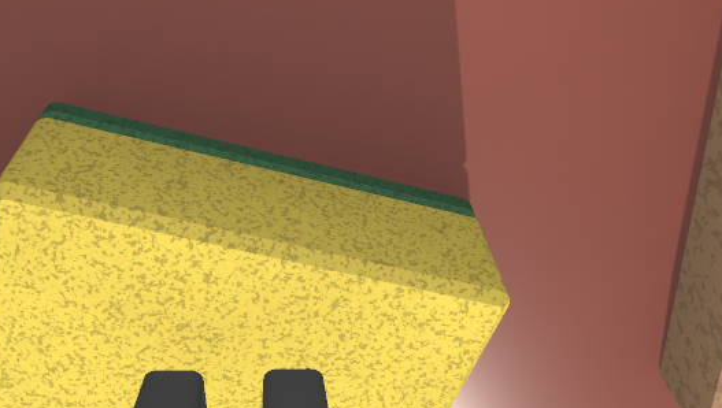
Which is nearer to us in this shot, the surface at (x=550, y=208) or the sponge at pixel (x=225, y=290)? The sponge at pixel (x=225, y=290) is the nearer one.
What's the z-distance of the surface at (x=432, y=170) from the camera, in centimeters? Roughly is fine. The camera is 15 centimeters from the surface at (x=432, y=170).
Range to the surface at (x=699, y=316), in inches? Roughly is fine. That's 7 inches.
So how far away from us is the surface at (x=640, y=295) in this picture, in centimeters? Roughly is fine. It's 18 centimeters away.
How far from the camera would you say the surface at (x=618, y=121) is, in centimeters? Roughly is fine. 15 centimeters or so.
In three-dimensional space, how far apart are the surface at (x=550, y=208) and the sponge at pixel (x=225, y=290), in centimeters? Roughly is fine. About 8 centimeters apart.
